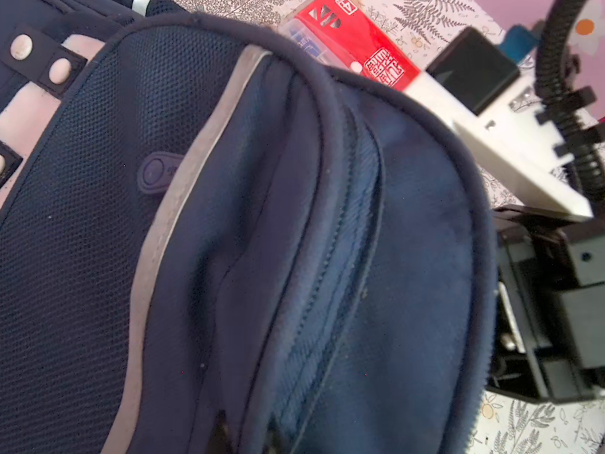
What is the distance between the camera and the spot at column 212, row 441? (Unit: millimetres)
82 mm
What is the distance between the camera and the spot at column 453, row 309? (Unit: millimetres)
98 mm
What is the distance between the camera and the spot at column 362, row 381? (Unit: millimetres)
96 mm
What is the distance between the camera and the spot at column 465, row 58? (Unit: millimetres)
171 mm
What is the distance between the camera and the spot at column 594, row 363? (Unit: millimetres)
152 mm
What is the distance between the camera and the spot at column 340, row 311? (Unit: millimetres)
94 mm
